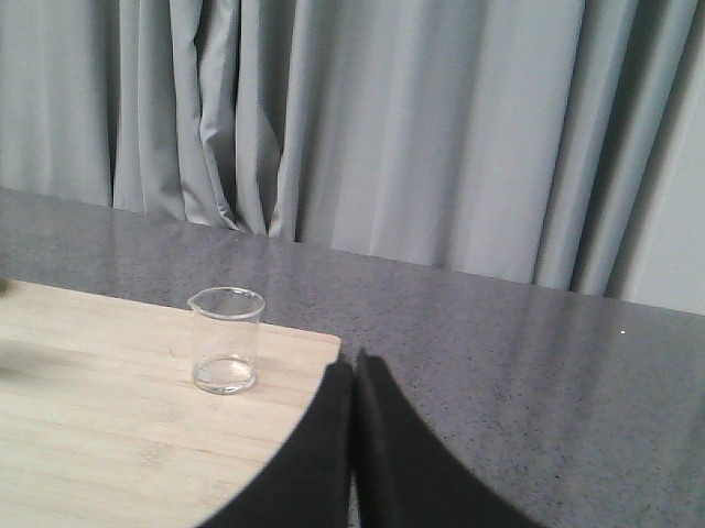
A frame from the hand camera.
What depth does the camera see pixel column 360, row 74 at? I need it in mm.

743 millimeters.

Which of pixel column 166, row 504 and pixel column 236, row 293 is at the greater distance from the camera?

Pixel column 236, row 293.

Which of pixel column 203, row 439 or pixel column 398, row 79 is the shorter distance from the camera?

Pixel column 203, row 439.

What depth does the camera see pixel column 432, row 452 at? I need it in mm.

78 millimeters.

what's the real distance pixel column 360, row 74 to pixel column 166, row 504
I need it in mm.

607 millimeters.

Where along the depth axis is pixel column 279, row 385, counting from the camera? I need it in mm.

393 millimeters.

